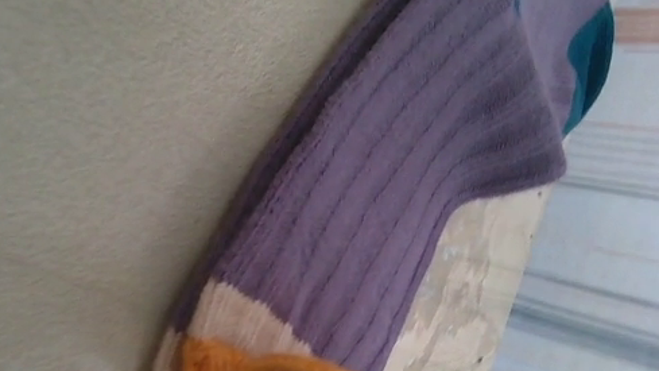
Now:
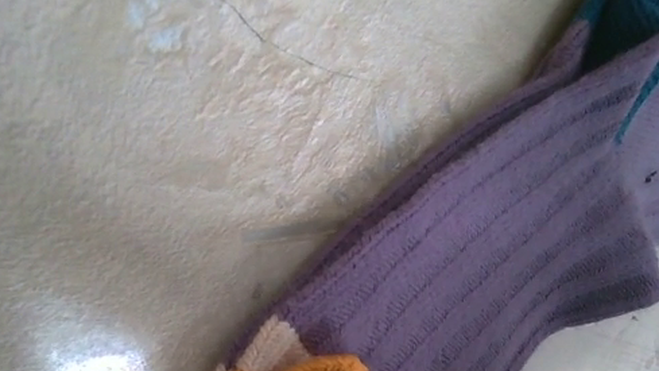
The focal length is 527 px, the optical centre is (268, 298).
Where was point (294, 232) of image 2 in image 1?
moved
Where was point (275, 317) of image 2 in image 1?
moved
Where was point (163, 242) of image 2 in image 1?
moved
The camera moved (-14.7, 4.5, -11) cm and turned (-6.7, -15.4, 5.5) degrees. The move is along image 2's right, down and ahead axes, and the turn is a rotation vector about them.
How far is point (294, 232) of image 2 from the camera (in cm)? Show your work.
Match in image 1: it moved, so can't triangulate
Depth: about 9.7 cm
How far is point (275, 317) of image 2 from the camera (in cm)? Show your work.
Match in image 1: it moved, so can't triangulate
Depth: about 9.3 cm
